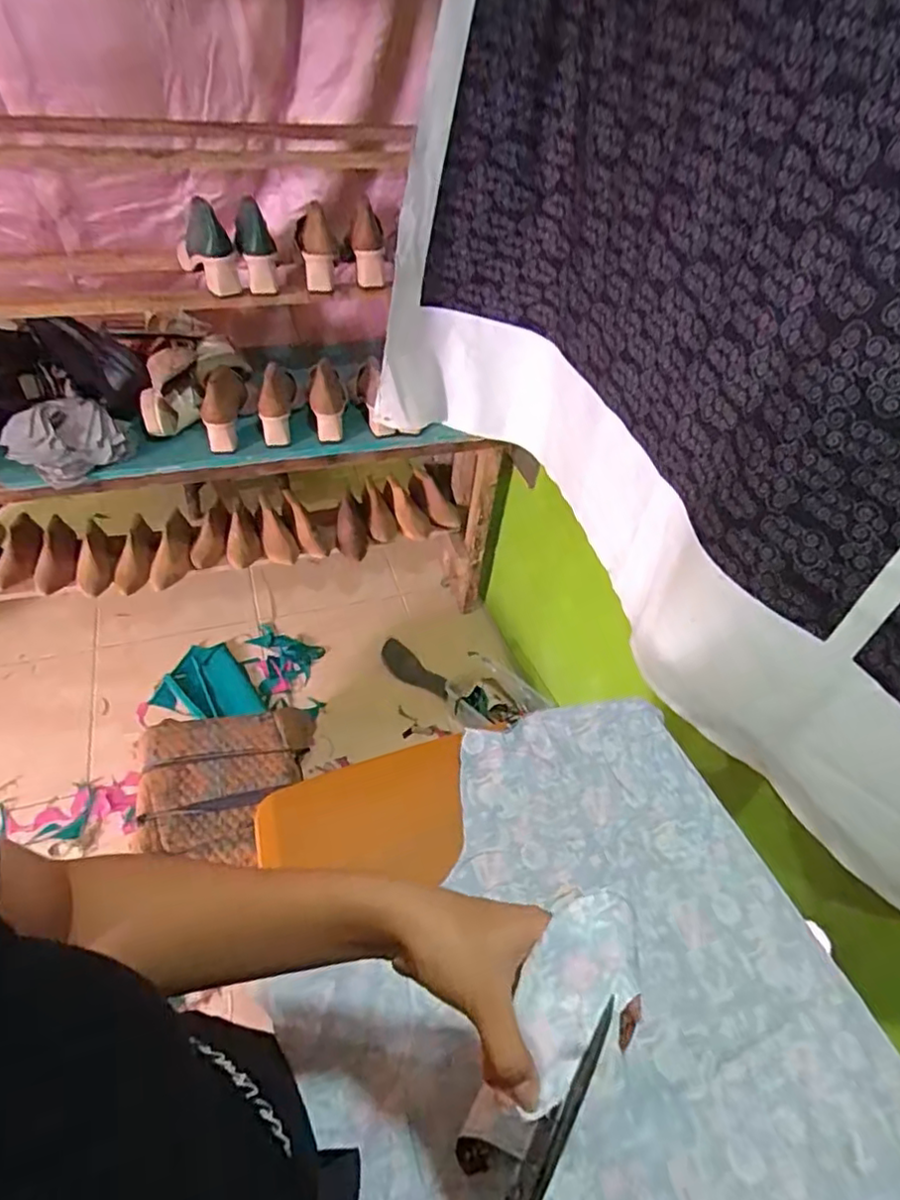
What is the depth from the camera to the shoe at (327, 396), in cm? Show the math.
Edges: (327, 360), (327, 443)
Real span across the view ≈ 16.0 cm
Apparent span = 443 − 360 = 83 px
Focal length ≈ 630 px
Distance from the camera = focal length × real span ÷ apparent span = 630 × 16.0 ÷ 83 = 121.4 cm
